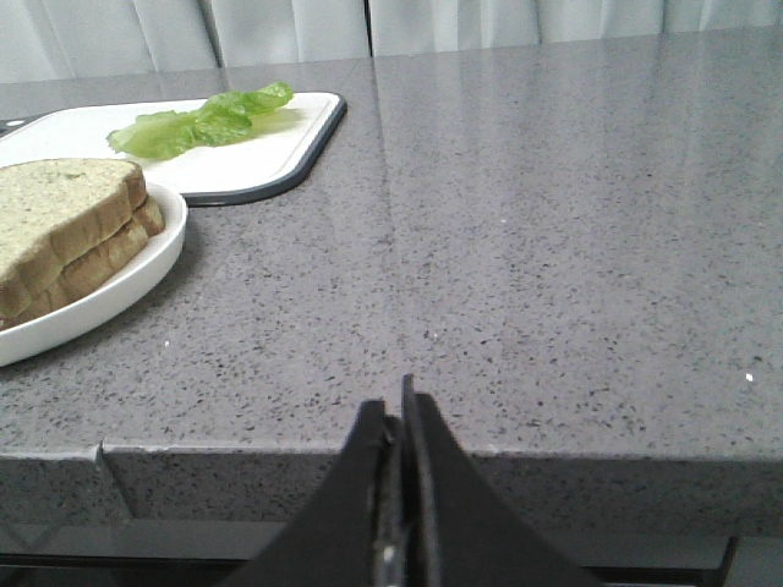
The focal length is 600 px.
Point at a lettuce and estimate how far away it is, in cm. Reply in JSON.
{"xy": [162, 135], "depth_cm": 45.8}
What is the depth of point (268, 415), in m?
0.217
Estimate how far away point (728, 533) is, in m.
0.195
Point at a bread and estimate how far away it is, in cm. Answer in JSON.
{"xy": [77, 217], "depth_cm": 28.6}
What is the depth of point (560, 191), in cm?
35.5
